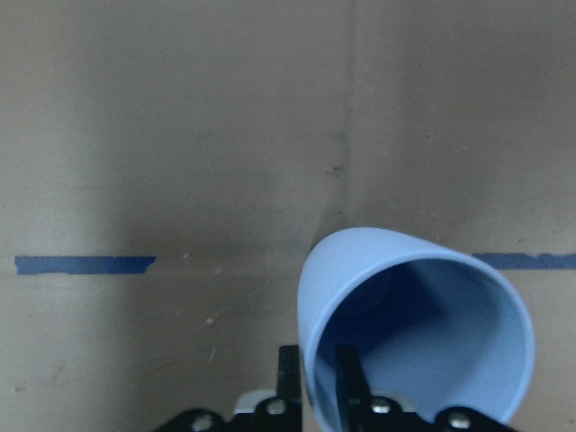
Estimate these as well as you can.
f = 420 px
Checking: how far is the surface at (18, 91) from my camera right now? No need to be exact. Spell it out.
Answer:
Twenty-one centimetres
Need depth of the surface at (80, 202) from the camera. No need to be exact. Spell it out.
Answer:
Twenty-two centimetres
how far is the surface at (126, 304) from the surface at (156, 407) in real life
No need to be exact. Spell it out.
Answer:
Seven centimetres
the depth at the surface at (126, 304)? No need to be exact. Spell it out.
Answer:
Twenty-three centimetres
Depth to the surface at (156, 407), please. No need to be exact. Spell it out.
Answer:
Twenty-five centimetres
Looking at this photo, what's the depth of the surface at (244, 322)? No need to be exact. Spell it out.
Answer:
Twenty-four centimetres
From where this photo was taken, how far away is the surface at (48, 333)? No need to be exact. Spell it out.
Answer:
Twenty-three centimetres
